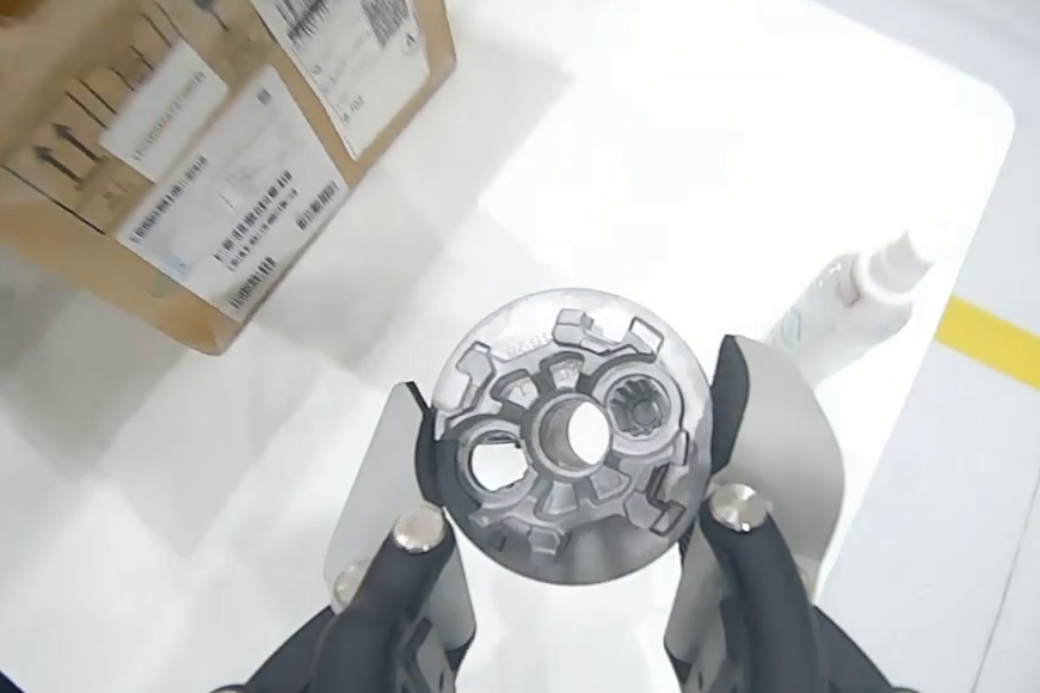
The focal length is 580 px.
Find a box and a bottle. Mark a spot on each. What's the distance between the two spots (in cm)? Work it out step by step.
Box: at (241, 84), depth ≈ 24.4 cm
Bottle: at (842, 305), depth ≈ 22.2 cm
Offset in the image plane ≈ 27.0 cm
Depth offset = 24.4 - 22.2 = 2.2 cm
Total distance = √(offset in the image plane² + depth offset²) = √(27.0² + 2.2²) = 27.1 cm
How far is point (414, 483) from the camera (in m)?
0.101
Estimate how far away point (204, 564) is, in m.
0.296
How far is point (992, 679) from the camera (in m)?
0.827
